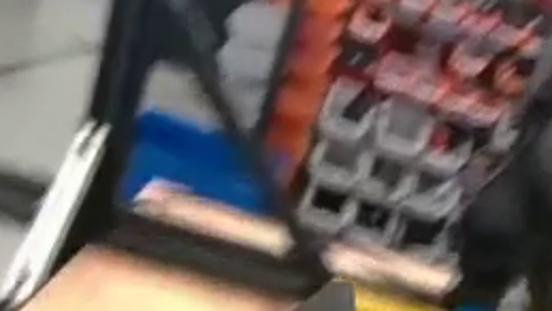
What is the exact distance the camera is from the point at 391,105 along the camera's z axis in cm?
218.5

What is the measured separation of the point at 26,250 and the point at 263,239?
0.231m

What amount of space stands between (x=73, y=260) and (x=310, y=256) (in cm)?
19.7

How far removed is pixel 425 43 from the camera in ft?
7.215

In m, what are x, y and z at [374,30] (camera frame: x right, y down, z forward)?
(0.332, -0.413, 2.296)

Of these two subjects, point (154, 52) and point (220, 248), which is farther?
point (220, 248)

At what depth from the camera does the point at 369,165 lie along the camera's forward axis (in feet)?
7.167

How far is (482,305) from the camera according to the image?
61.0 cm

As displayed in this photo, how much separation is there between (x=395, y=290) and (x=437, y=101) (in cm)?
155.2

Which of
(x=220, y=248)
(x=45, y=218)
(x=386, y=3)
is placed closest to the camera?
(x=45, y=218)

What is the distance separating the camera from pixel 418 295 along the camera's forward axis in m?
0.662

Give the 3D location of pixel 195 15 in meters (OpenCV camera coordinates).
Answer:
(-0.063, -0.114, 0.592)

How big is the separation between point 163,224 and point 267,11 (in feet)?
6.189

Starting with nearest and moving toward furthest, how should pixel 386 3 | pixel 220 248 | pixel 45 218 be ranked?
1. pixel 45 218
2. pixel 220 248
3. pixel 386 3

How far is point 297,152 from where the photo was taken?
8.130 ft

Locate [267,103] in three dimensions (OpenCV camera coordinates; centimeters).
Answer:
(-1.8, -18.5, 252.8)

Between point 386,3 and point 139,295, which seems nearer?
point 139,295

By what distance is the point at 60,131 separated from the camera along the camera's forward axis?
300.0cm

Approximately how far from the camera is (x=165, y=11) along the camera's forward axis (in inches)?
22.50

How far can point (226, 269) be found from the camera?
628 mm

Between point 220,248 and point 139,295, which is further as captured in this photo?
point 220,248

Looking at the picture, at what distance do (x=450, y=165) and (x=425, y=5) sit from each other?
52.1cm

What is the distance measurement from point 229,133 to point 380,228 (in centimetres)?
167.3
